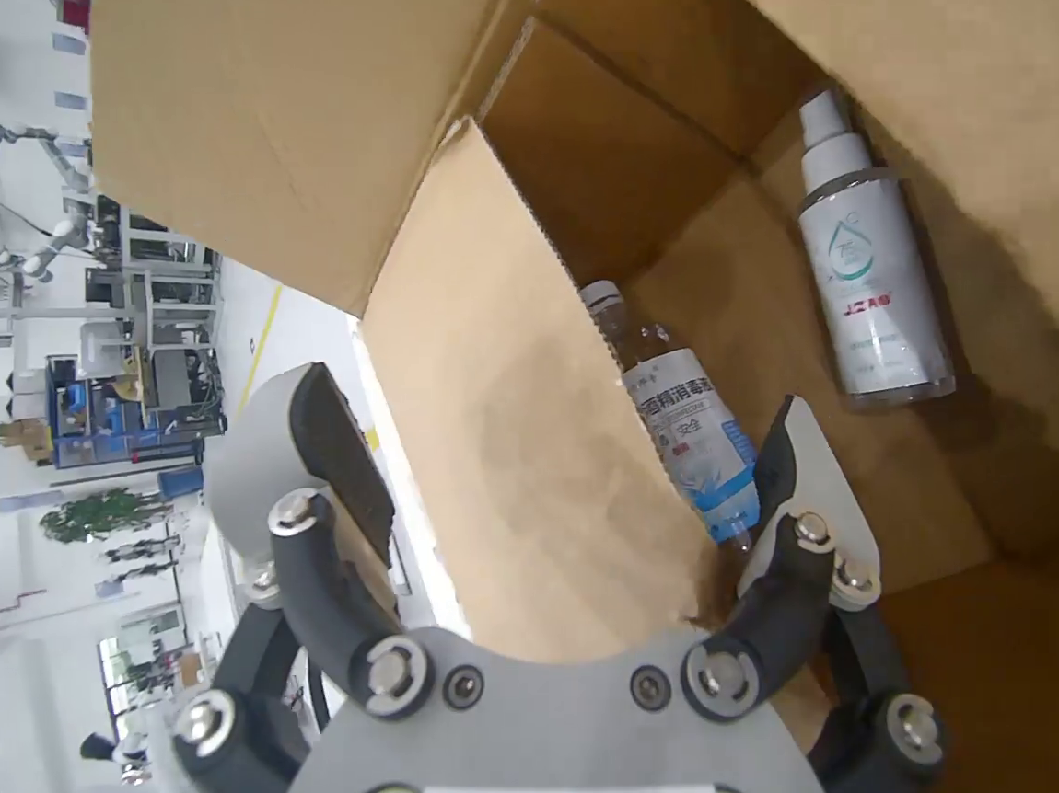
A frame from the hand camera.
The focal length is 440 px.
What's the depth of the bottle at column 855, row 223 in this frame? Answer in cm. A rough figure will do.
17 centimeters

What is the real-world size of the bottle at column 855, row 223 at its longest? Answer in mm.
136 millimeters

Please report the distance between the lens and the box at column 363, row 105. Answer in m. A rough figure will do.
0.16 meters

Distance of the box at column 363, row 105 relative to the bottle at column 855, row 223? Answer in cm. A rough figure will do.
20 centimeters

